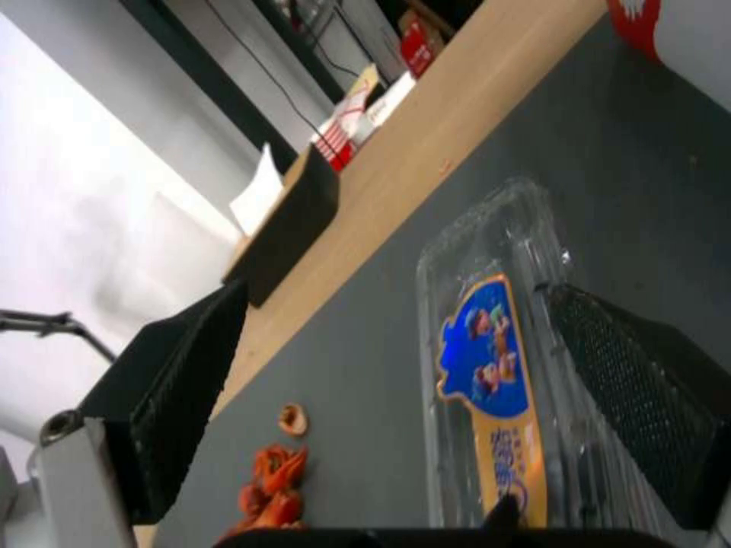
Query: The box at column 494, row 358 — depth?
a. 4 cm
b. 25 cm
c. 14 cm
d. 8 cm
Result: b. 25 cm
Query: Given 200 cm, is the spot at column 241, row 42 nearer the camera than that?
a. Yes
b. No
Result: a. Yes
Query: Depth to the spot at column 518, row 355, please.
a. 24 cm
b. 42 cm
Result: a. 24 cm
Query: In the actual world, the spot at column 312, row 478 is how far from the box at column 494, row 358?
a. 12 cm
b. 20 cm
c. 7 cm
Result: b. 20 cm
